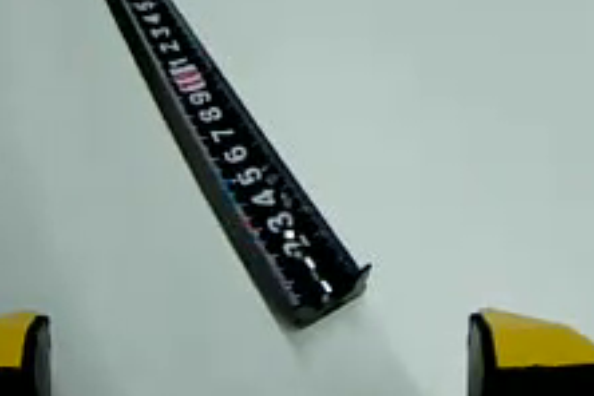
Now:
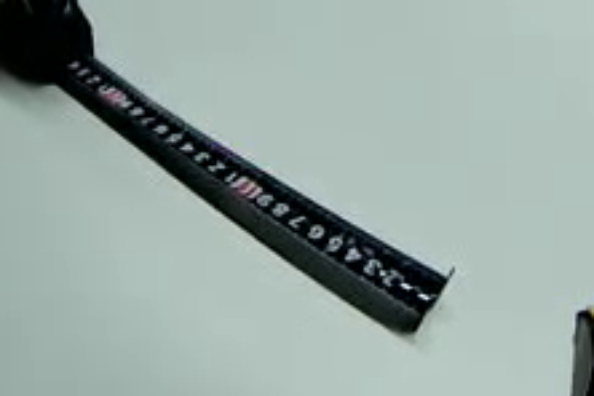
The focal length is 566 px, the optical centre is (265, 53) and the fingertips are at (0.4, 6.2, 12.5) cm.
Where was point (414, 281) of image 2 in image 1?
[322, 261]
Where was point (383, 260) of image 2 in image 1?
[298, 218]
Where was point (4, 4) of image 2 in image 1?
out of view
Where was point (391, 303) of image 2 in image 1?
[280, 280]
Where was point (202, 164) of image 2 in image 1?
[155, 40]
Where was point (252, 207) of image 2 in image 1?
[180, 104]
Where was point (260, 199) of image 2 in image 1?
[195, 95]
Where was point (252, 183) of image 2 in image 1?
[198, 74]
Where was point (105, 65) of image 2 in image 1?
out of view
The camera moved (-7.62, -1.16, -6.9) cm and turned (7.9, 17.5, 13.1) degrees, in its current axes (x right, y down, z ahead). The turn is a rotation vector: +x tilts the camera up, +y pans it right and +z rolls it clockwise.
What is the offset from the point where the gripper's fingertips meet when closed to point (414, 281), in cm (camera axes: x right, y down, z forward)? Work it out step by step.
Same point in image 1: (322, 261)
Lens distortion: large, but it has little effect on this depth
Without the rotation = (322, 261) rotated by (-7.9, -17.5, -13.1) degrees = (206, 356)
Disparity in x = 206 - 414 = -208 px
Pixels from centre = 206 - 265 = -59 px
Depth = (focal length · move right - pixels from centre · move ahead) / disparity = (566 · (-7.62) - (-59) · (-6.9)) / (-208) = (-4312.92 - 407.1) / (-208) = -4720.02 / (-208) = 22.7 cm
Right of the camera ≈ 6.5 cm
Down from the camera ≈ 10.0 cm
From the fingertips = (right, down, depth) - fingertips = (6.5, 10.0, 22.7) - (0.4, 6.2, 12.5) = (6.1, 3.8, 10.2) cm
Would closing now pinch that exact spot? no
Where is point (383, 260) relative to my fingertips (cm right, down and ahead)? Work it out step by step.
Same point in image 1: (298, 218)
Lens distortion: large, but it has little effect on this depth
Without the rotation = (298, 218) rotated by (-7.9, -17.5, -13.1) degrees = (170, 319)
Disparity in x = 170 - 383 = -213 px
Pixels from centre = 170 - 265 = -95 px
Depth = (focal length · move right - pixels from centre · move ahead) / disparity = (566 · (-7.62) - (-95) · (-6.9)) / (-213) = (-4312.92 - 655.5) / (-213) = -4968.42 / (-213) = 23.3 cm
Right of the camera ≈ 5.2 cm
Down from the camera ≈ 9.1 cm
From the fingertips = (right, down, depth) - fingertips = (5.2, 9.1, 23.3) - (0.4, 6.2, 12.5) = (4.8, 2.9, 10.8) cm
Would closing now pinch that exact spot? no
